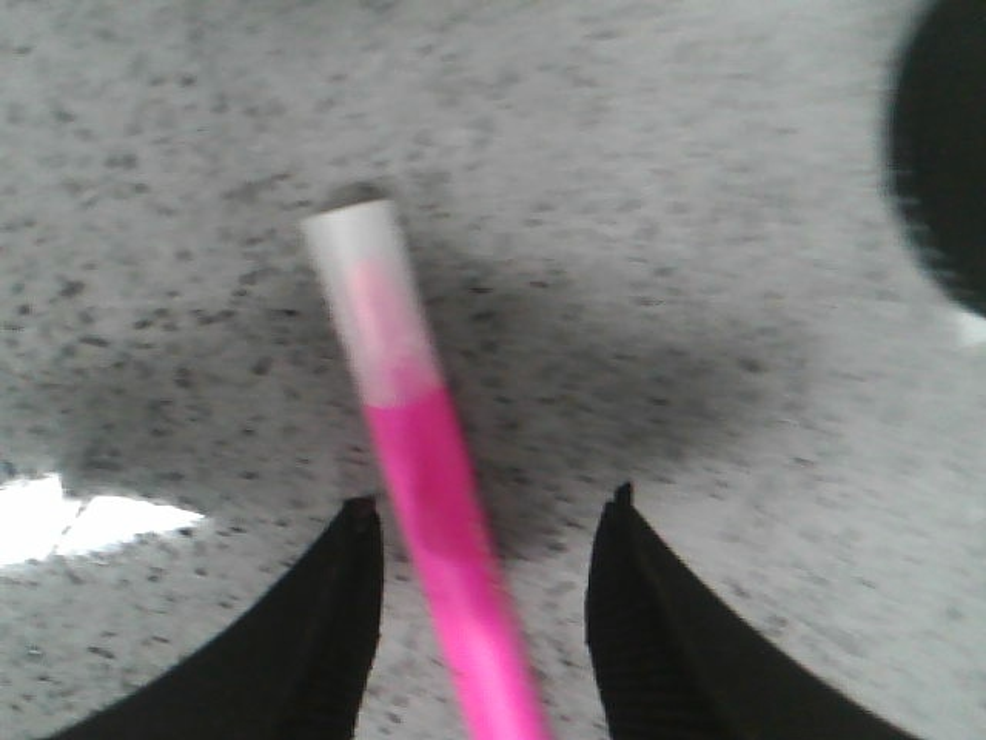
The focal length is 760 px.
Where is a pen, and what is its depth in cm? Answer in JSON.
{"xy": [432, 509], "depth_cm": 13.9}
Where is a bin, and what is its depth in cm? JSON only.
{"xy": [943, 154], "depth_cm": 15.9}
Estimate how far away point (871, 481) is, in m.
0.175
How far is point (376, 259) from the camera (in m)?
0.137
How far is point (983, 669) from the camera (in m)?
0.190
